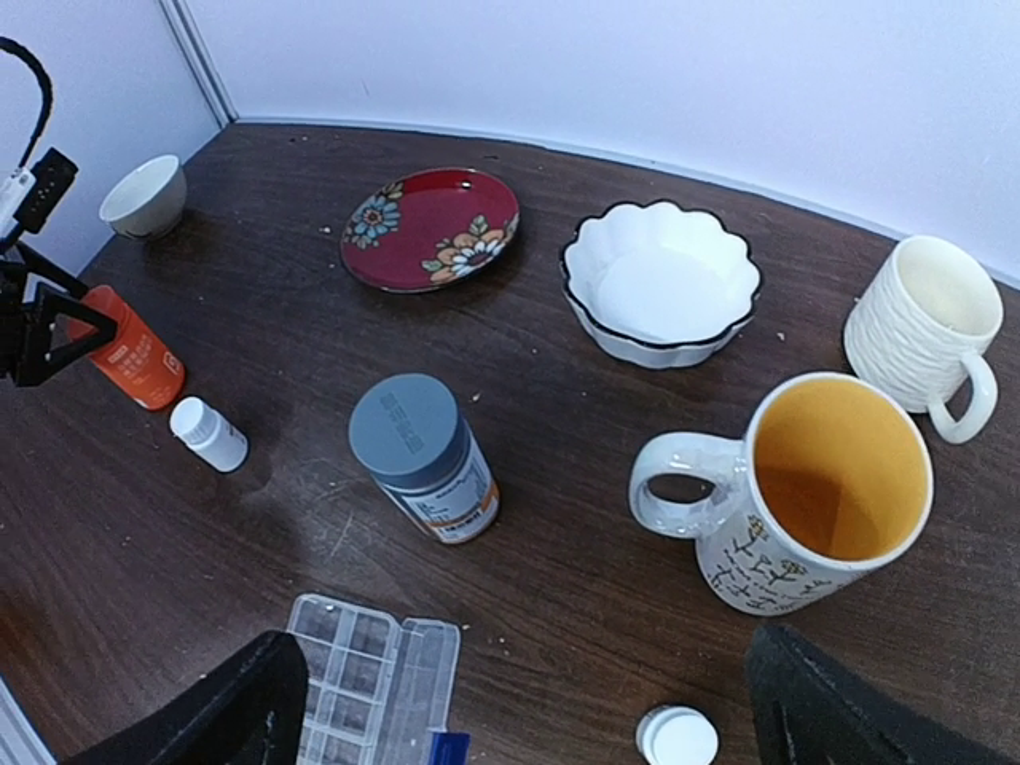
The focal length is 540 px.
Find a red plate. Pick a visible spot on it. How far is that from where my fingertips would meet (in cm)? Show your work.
Where the fingertips would meet: at (526, 668), depth: about 9.2 cm
Red plate: at (434, 227), depth: about 45.6 cm
Ahead = object depth - fingertip depth = 45.6 - 9.2 = 36.4 cm
Right of the fingertips: about -7.4 cm
Down from the fingertips: about -18.6 cm
Distance = sqrt(ahead^2 + right^2 + down^2) = sqrt(36.4^2 + (-7.4)^2 + (-18.6)^2) = 41.5 cm
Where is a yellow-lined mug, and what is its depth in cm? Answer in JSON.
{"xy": [819, 498], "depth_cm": 26.8}
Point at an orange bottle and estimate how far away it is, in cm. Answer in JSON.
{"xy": [136, 359], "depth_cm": 35.0}
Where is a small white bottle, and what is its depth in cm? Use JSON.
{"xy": [200, 426], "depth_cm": 31.3}
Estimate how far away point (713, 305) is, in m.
0.369
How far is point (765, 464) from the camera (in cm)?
26.0
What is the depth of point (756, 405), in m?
0.338
